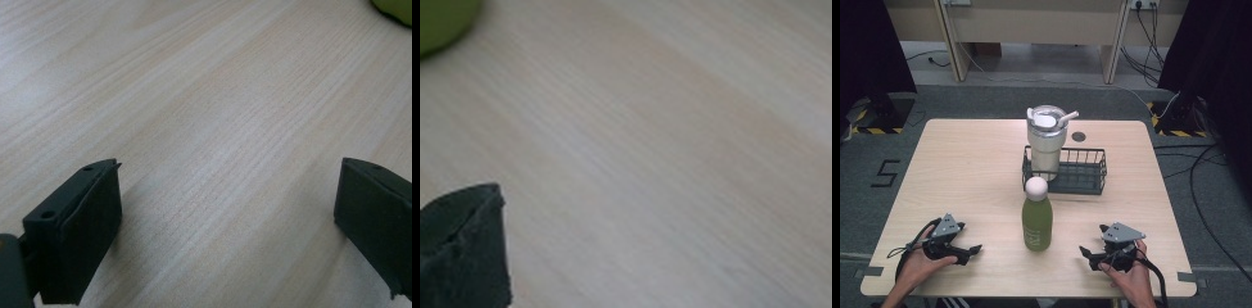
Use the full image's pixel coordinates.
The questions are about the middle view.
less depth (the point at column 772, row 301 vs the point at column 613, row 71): The point at column 772, row 301
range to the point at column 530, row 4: 19.0 centimetres
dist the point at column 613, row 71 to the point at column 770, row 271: 7.7 centimetres
